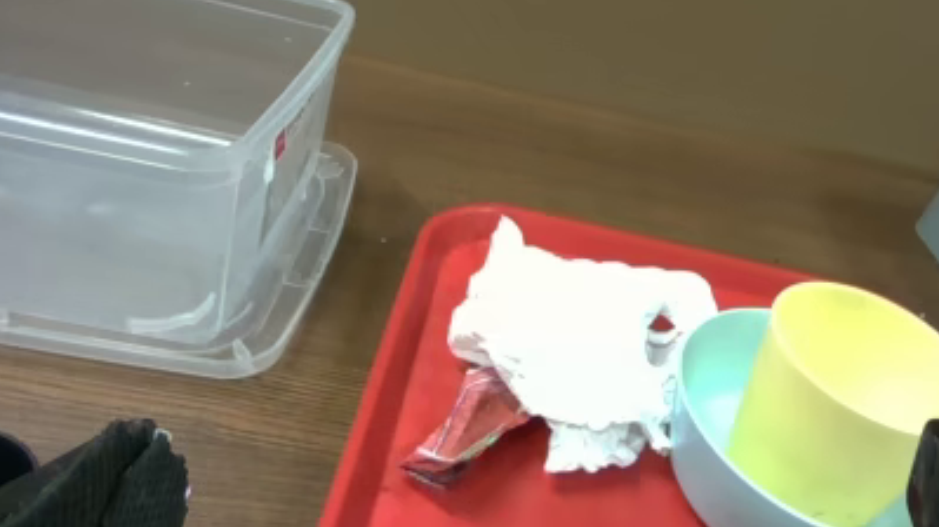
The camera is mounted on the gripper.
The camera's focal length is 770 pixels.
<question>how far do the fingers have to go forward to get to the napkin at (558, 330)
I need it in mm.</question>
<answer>The along-axis distance from the fingertips to the napkin at (558, 330) works out to 196 millimetres.</answer>
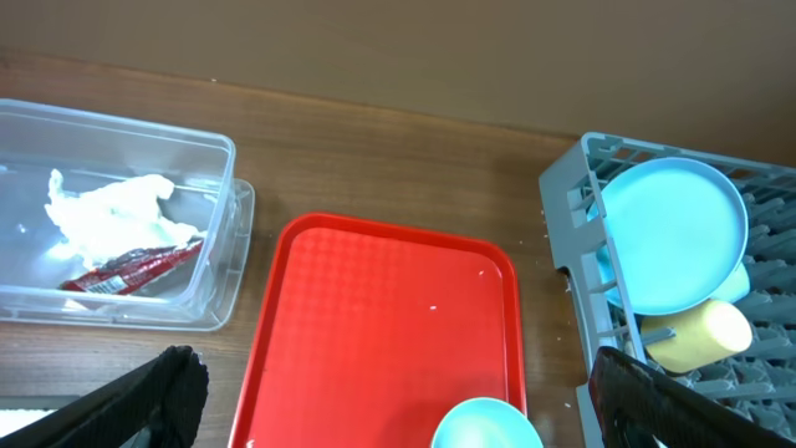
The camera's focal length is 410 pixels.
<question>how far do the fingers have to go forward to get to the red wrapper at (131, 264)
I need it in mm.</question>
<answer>The along-axis distance from the fingertips to the red wrapper at (131, 264) works out to 255 millimetres.</answer>
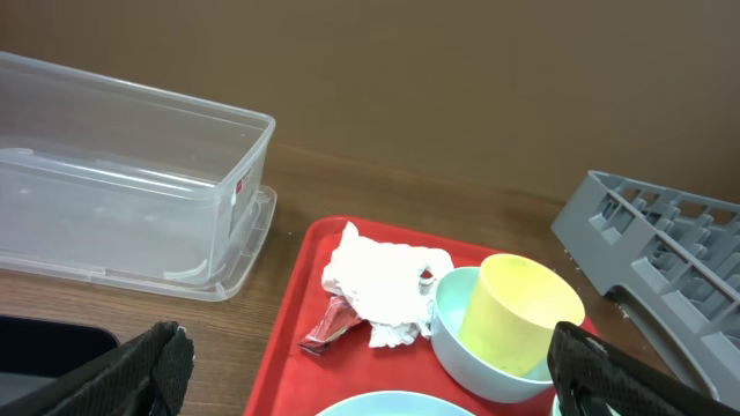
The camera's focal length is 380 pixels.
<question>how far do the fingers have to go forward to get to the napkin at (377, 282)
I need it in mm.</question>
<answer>The along-axis distance from the fingertips to the napkin at (377, 282) works out to 190 millimetres.</answer>
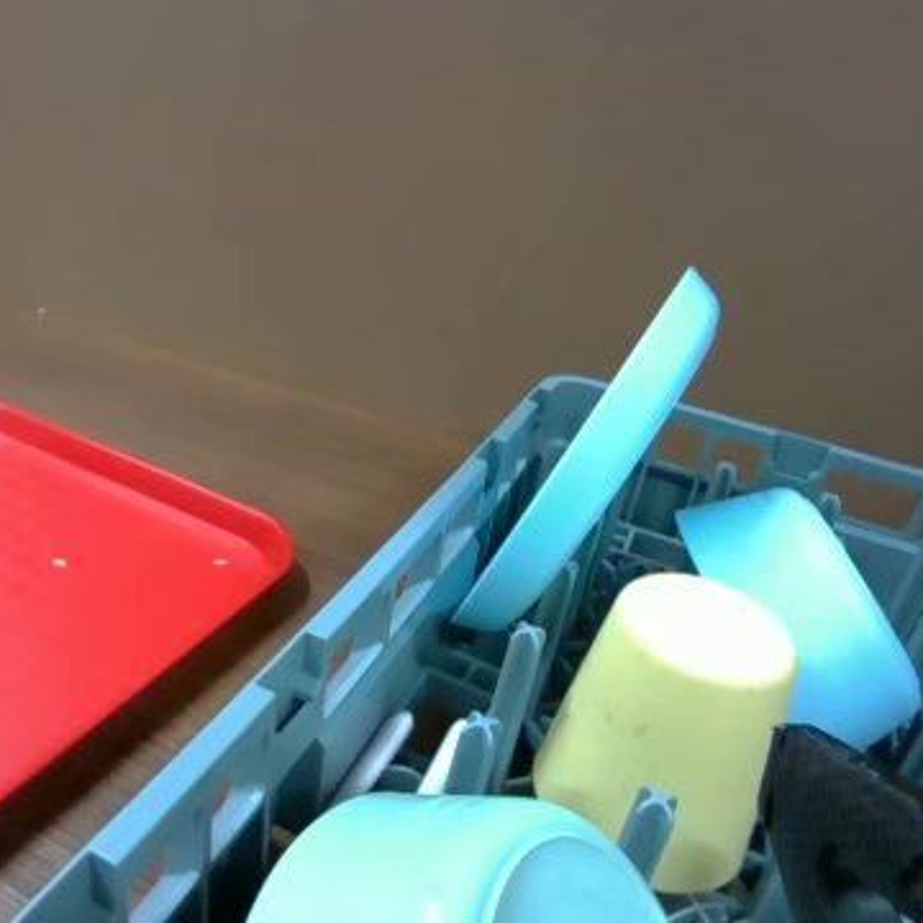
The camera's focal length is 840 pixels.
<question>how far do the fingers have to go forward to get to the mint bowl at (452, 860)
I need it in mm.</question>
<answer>The along-axis distance from the fingertips to the mint bowl at (452, 860) works out to 43 millimetres.</answer>
